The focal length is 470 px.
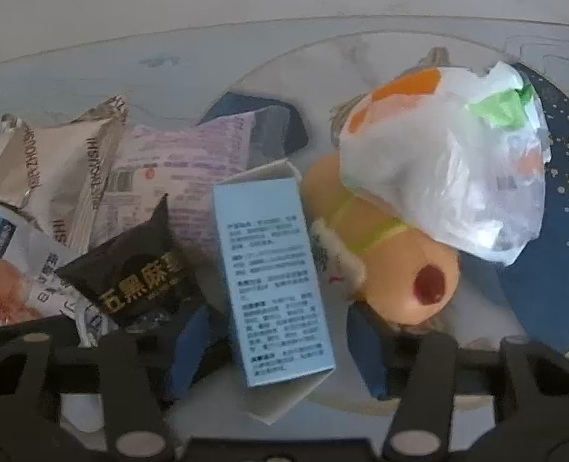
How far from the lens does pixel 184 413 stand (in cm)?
17.8

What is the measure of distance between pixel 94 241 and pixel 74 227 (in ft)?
0.062

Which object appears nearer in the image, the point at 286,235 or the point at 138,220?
the point at 286,235

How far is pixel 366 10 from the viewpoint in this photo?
0.317m

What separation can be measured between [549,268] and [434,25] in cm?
19.8

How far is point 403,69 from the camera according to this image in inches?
10.77

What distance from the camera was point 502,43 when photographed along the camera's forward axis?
10.92 inches

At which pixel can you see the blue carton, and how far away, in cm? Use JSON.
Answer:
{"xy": [272, 281], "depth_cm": 14.4}

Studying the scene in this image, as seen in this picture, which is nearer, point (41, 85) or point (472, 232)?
point (472, 232)

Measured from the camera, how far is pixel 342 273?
145mm

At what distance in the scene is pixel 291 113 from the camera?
26.6cm

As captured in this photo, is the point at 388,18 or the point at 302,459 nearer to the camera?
the point at 302,459

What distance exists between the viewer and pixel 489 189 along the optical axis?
144 millimetres

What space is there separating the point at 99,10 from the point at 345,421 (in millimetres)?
421

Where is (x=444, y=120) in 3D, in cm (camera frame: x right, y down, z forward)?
(5.0, -3.4, 13.7)

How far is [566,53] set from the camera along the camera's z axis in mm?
264

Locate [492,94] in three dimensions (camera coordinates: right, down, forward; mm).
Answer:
(70, -45, 141)

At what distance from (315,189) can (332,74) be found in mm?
149
